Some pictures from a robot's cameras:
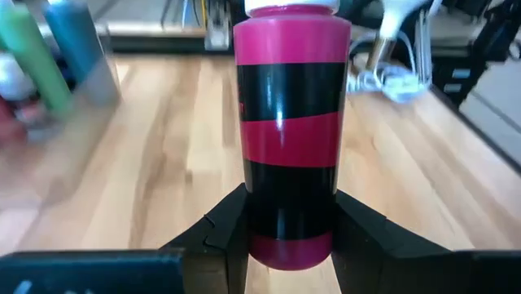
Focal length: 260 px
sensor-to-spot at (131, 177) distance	12.3 in
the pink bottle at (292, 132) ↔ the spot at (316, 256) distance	1.7 in
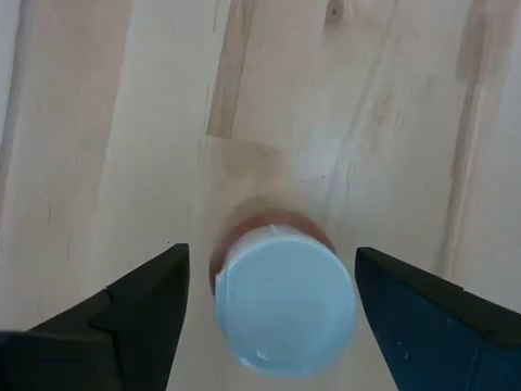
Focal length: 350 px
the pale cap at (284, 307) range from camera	2.6 in
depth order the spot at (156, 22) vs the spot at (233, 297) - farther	the spot at (156, 22)
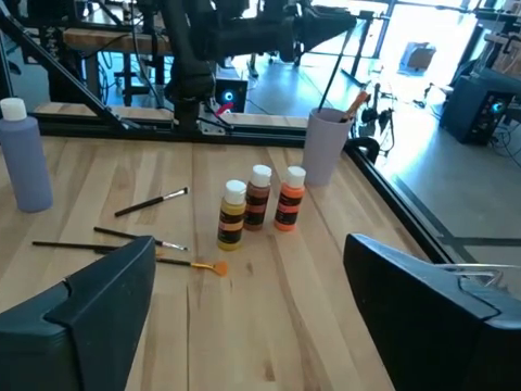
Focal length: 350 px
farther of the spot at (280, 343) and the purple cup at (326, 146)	the purple cup at (326, 146)
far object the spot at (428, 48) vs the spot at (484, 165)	the spot at (428, 48)
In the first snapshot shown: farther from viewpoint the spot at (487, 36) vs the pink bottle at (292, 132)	the spot at (487, 36)
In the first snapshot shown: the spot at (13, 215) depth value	10.5 in
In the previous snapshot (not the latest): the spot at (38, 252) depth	6.2 in
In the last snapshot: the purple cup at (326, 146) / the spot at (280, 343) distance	14.3 in
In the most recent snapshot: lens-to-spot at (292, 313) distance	16.7 in
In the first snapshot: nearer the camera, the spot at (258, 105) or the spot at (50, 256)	the spot at (50, 256)
